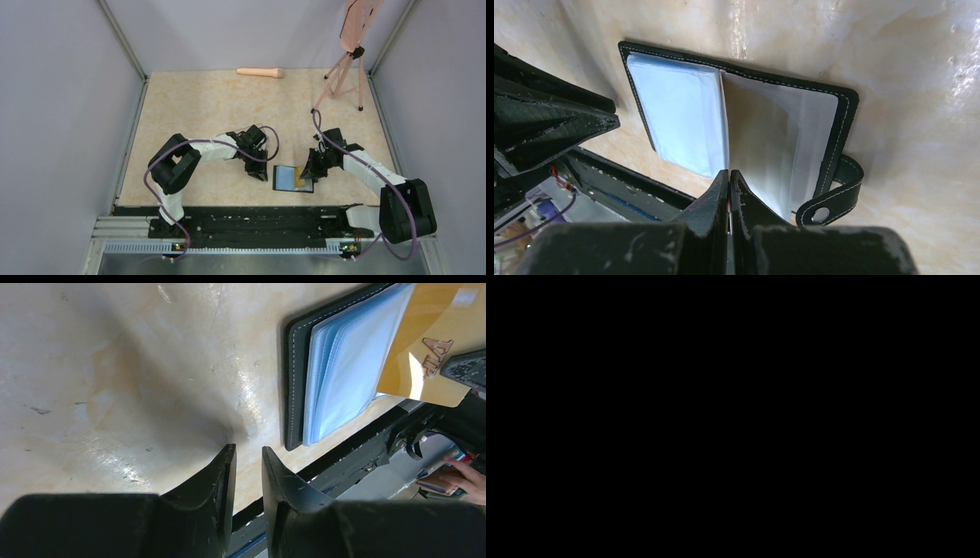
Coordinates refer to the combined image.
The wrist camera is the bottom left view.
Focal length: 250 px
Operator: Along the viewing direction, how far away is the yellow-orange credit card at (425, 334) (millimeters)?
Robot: 150 mm
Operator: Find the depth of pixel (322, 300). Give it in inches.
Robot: 4.5 in
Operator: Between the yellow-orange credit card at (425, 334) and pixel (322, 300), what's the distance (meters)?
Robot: 0.083 m
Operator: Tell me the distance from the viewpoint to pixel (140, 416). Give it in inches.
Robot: 4.1 in
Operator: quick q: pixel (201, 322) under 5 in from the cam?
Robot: yes
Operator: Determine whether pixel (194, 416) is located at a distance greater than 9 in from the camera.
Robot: no
